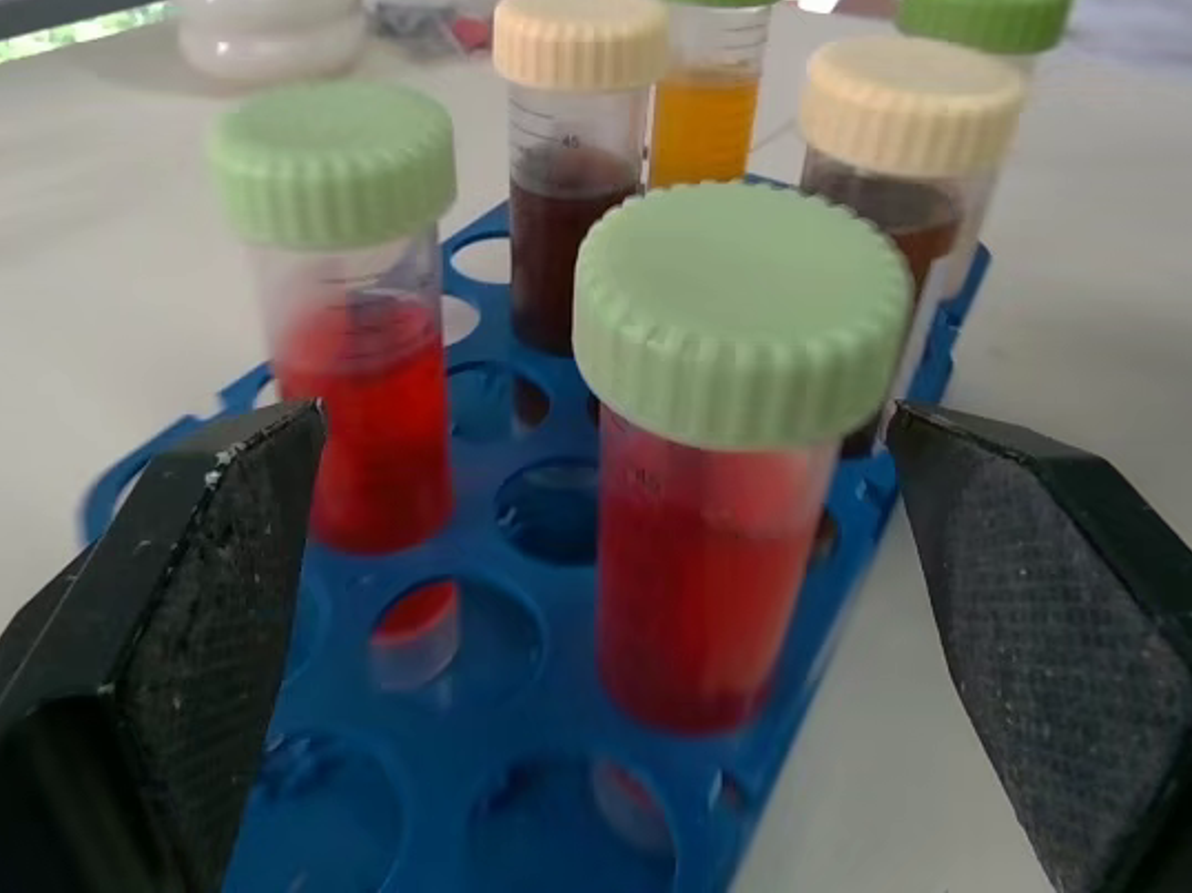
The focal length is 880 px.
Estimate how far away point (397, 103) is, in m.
0.128
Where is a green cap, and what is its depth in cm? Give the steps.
Location: (741, 311)
Endpoints: (574, 315), (909, 315)
Apparent size = 909 - 574 = 335 px
True size ≈ 3.5 cm
Distance from the camera = focal length * true size / apparent size = 880 * 3.5 / 335 = 9.2 cm
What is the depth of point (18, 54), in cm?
66.9
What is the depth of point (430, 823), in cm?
11.3
